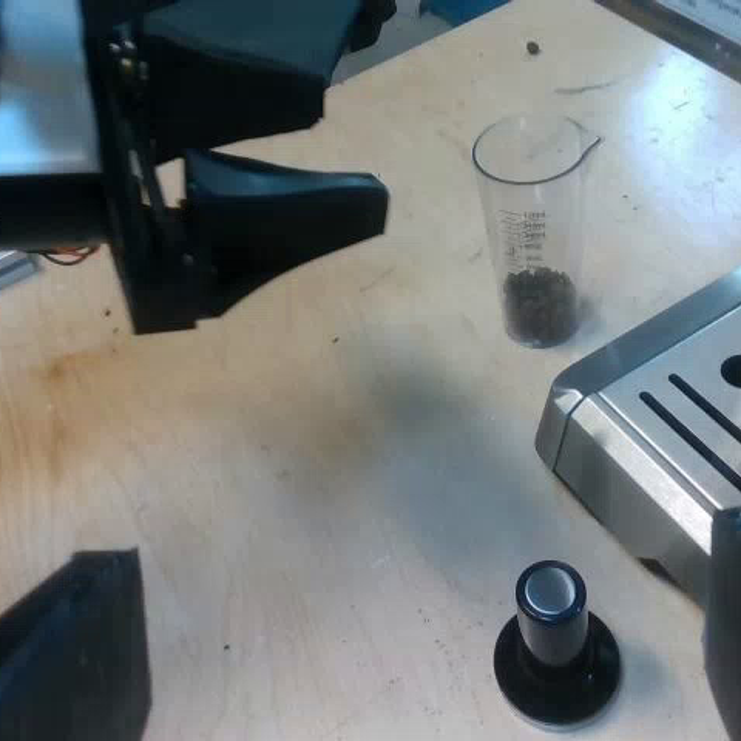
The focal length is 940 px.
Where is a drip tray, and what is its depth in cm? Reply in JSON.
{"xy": [738, 419], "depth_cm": 38.3}
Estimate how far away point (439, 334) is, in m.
0.52
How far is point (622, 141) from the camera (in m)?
0.60
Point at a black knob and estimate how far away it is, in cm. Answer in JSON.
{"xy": [556, 630], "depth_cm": 33.1}
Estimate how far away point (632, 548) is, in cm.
40.2
